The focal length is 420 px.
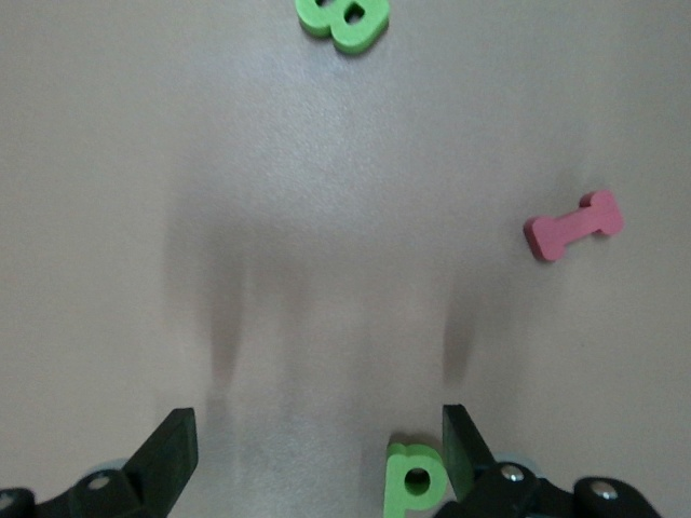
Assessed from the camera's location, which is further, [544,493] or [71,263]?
[71,263]

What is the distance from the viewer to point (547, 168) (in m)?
0.16

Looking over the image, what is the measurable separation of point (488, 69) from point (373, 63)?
4.4 cm

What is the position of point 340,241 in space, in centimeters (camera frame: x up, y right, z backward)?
(0.8, -0.3, -16.4)

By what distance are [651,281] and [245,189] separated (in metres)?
0.16

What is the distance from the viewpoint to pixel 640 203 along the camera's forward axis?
16.1cm

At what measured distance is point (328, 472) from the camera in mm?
174

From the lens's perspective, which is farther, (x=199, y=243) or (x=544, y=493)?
(x=199, y=243)

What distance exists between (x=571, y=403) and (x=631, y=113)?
0.12 m

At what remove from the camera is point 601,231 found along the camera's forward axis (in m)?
0.15

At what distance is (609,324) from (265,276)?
0.456 feet

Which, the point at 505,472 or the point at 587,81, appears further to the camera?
the point at 587,81

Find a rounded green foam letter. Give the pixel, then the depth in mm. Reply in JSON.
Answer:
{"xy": [342, 19], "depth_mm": 149}

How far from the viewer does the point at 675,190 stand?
0.526 ft

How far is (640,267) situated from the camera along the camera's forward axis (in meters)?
0.16

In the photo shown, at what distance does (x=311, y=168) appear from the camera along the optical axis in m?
0.16

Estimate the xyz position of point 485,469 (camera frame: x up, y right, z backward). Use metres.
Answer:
(-0.056, 0.037, -0.111)

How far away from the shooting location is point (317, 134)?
0.524ft
